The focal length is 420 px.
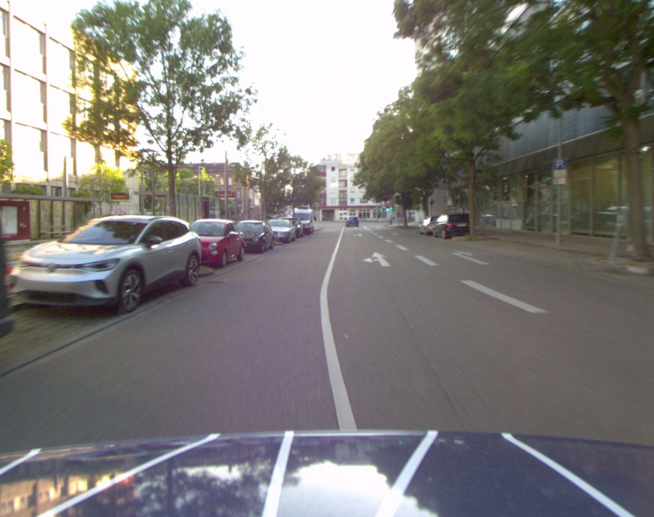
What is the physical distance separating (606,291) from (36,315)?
1019 cm

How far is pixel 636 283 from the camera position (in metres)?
9.58

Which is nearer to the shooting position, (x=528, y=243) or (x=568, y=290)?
(x=568, y=290)

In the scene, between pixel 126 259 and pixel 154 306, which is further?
pixel 154 306

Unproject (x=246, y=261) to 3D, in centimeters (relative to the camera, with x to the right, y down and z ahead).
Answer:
(-317, 10, 1592)

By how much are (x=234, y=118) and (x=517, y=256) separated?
10938mm

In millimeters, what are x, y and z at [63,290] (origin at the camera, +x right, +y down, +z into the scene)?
(-3961, 475, 6030)

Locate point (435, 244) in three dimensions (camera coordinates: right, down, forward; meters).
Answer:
(5.31, -0.79, 22.05)

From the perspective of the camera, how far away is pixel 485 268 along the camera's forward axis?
491 inches

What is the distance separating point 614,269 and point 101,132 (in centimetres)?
1227

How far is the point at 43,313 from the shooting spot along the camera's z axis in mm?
6099

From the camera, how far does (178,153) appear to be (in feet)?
41.7

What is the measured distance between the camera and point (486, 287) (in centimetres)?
958

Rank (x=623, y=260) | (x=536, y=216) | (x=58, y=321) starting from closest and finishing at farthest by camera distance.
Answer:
1. (x=58, y=321)
2. (x=623, y=260)
3. (x=536, y=216)

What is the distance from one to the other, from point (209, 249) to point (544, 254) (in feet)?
38.9

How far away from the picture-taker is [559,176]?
16784mm

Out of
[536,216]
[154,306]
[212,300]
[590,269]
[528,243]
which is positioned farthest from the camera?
[536,216]

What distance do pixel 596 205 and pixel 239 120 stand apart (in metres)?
16.0

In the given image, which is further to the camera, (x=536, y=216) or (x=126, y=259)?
(x=536, y=216)

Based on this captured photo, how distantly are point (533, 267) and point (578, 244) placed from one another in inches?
303

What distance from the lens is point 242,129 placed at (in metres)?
12.4

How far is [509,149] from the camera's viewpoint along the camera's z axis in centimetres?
2802

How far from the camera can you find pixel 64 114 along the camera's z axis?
9.85 meters
